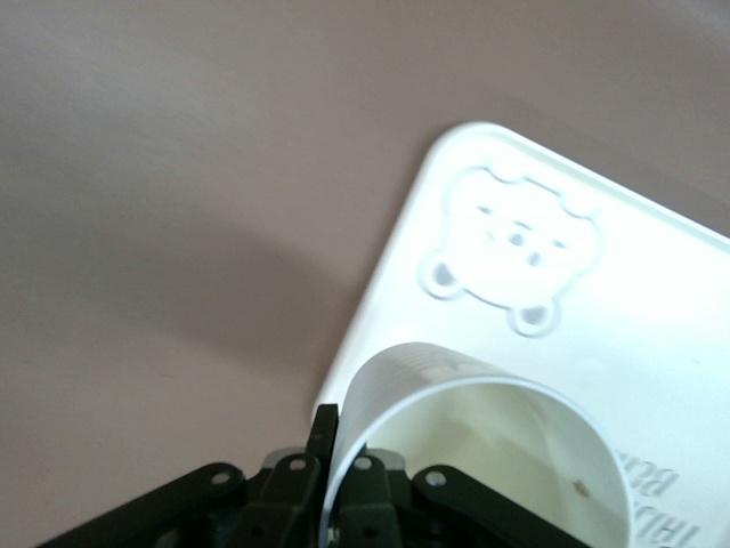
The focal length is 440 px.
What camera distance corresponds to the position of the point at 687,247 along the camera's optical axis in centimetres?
27.2

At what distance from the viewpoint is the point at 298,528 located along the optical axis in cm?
9.7

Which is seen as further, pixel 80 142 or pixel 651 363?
pixel 651 363

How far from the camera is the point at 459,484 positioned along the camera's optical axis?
4.30 inches

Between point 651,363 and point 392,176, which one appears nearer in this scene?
point 392,176

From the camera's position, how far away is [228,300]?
266 mm

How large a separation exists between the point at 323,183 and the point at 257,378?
0.415 ft

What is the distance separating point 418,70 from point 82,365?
0.875ft

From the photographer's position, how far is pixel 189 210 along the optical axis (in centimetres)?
25.7

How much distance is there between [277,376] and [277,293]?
52 mm

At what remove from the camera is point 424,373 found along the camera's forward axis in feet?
0.486

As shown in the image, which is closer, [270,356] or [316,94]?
[316,94]

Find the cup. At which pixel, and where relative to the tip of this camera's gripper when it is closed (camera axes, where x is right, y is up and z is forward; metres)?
[479,458], offset (0.062, -0.021, 0.040)

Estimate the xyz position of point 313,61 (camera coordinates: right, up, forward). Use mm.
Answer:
(-31, 122, 247)

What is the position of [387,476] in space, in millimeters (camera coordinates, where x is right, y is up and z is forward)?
(5, -52, 116)

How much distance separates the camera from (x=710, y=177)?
269 mm

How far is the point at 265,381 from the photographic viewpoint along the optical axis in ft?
0.904

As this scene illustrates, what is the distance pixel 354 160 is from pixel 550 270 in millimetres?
136
